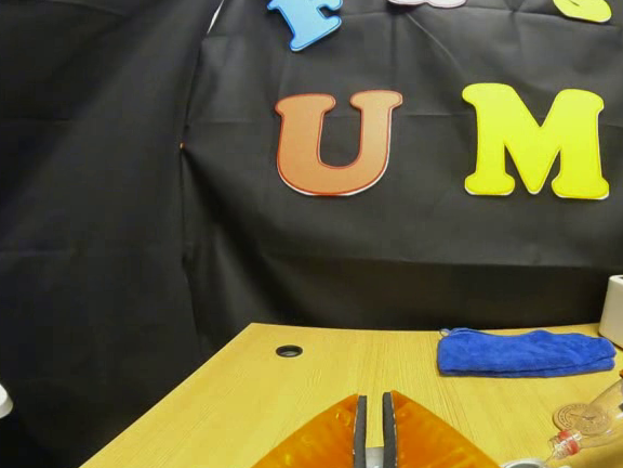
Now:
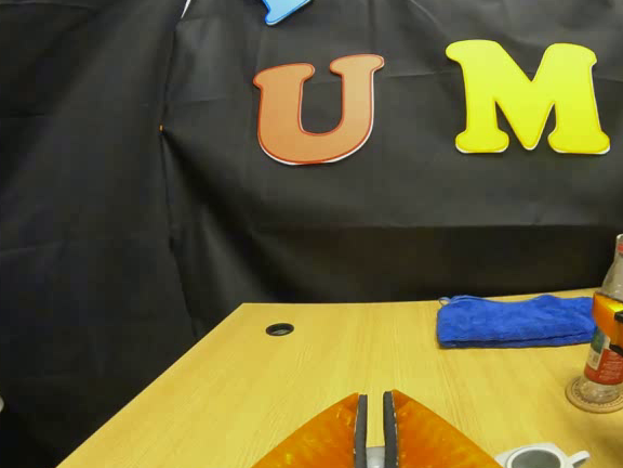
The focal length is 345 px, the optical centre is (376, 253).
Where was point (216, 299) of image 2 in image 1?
[225, 317]
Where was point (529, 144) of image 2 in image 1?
[533, 188]
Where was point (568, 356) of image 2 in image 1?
[557, 387]
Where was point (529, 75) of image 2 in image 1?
[538, 120]
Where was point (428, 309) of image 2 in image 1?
[430, 339]
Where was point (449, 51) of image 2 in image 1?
[465, 93]
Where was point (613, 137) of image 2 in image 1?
[613, 183]
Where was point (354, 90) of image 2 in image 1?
[372, 126]
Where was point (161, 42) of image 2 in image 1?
[186, 58]
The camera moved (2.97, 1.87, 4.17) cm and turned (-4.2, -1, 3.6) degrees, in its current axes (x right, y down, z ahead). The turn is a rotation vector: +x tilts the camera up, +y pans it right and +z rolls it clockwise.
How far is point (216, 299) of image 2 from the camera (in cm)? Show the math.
Same point in image 1: (225, 317)
Lens distortion: too large to triangulate
Depth ≈ 79.4 cm
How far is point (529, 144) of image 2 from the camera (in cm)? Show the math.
Same point in image 1: (533, 188)
Lens distortion: too large to triangulate
Depth ≈ 63.0 cm
